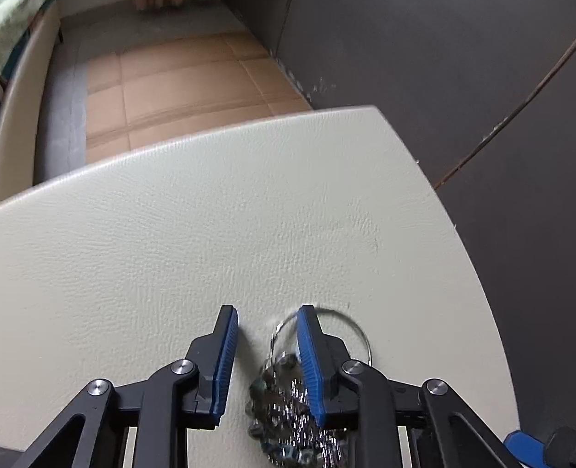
The dark wall @ (447, 36) is how far from the camera? Reply in plain English.
Answer:
37.1 centimetres.
How far away from the viewer does the cream table @ (125, 242) sit? Reply in plain English.
Answer:
I'd say 12.5 centimetres.
From the camera, how far is pixel (156, 112)? Reply in plain English.
Answer:
That's 70.0 centimetres.
Could you estimate how far pixel (239, 389) is from the camera? Reply in plain English.
Answer:
11.3 centimetres or so.
